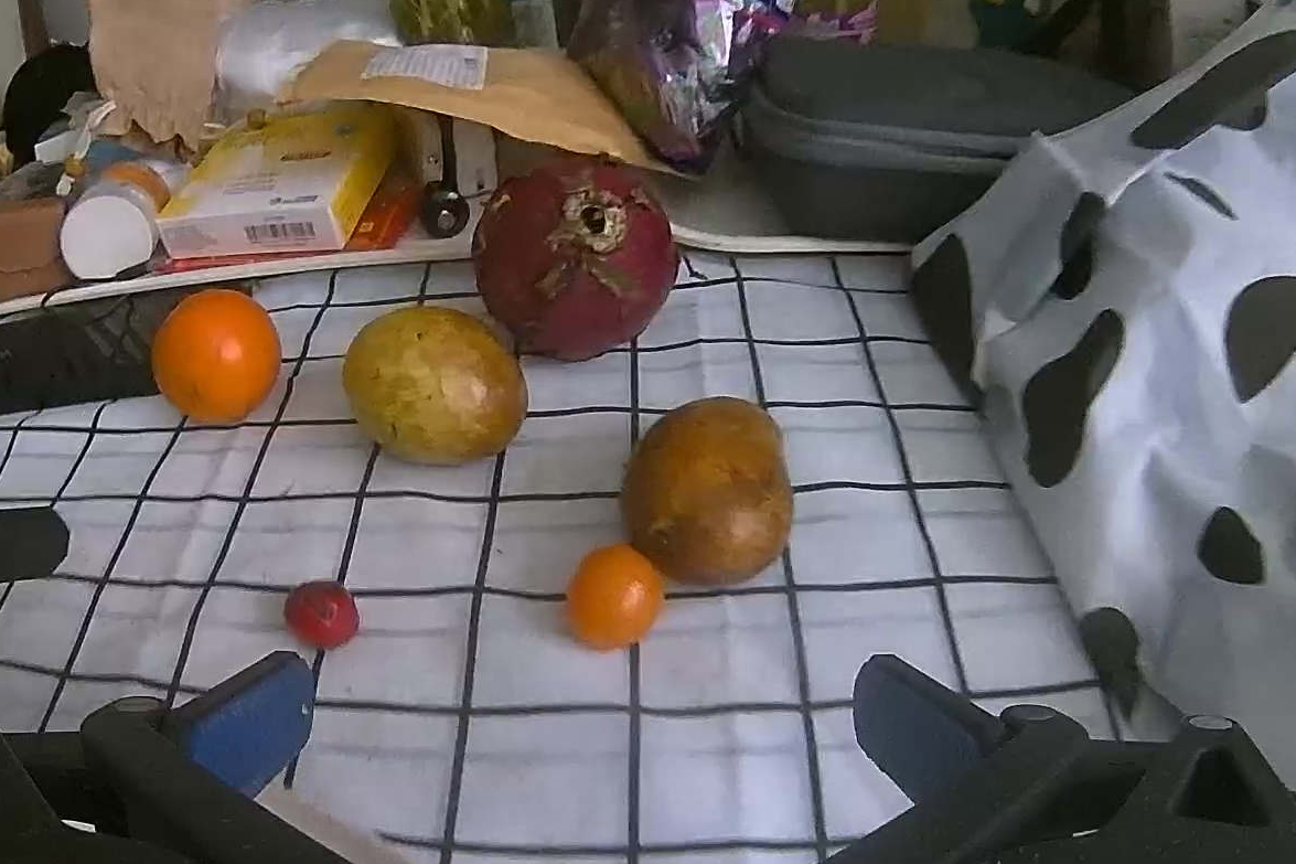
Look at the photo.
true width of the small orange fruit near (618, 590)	26 mm
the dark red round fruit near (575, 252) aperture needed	73 mm
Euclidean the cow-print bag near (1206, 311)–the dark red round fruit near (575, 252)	216 mm
